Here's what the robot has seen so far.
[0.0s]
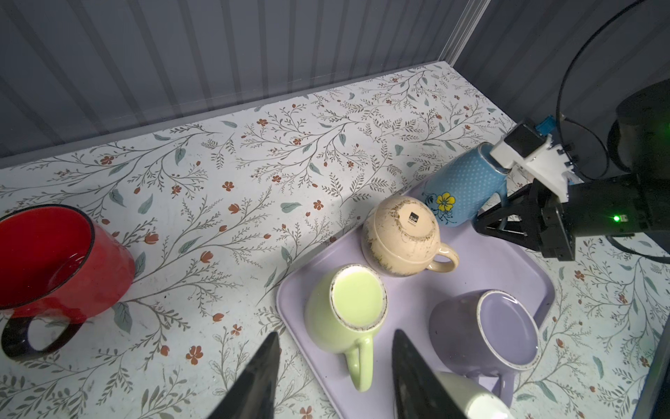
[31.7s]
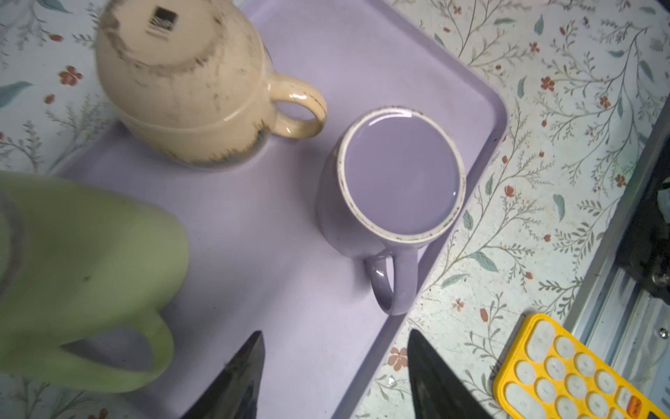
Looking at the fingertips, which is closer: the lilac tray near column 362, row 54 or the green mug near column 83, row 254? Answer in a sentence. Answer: The green mug sits closer.
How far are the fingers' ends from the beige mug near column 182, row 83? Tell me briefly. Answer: Looks like 0.137 meters.
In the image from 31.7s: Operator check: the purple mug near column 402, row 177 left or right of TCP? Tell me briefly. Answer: My answer: right.
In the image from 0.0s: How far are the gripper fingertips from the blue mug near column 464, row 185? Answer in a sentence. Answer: The gap is 0.294 meters.
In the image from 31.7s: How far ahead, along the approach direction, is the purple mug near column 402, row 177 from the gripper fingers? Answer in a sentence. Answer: The purple mug near column 402, row 177 is 0.062 meters ahead.
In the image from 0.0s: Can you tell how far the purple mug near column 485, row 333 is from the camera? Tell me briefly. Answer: Close to 0.244 meters.
